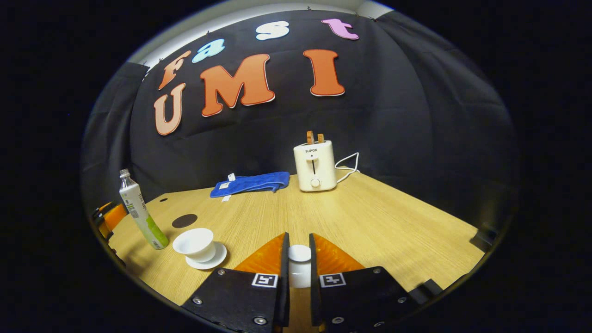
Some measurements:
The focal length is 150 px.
How much distance separates the camera from the folded blue towel at pixel (251, 183)? Use inches. A rough figure will do. 26
Relative to the camera, is point (373, 129) nearer than the white toaster at pixel (315, 165)? Answer yes or no. No
How far back from point (282, 182) is point (257, 158) along the optical axis? Use inches. A rough figure will do. 5
I want to know how far the teacup lid at pixel (299, 266) is from the camera. Use inches. A rough figure will do. 3
I'd like to know which is nearer the camera: point (336, 211) or point (341, 162). point (336, 211)
Point (236, 161) is how far from the camera? Use inches. A rough figure will do. 30
Checking: how far is point (286, 147) from my camera right now? Use inches. A rough figure will do. 29
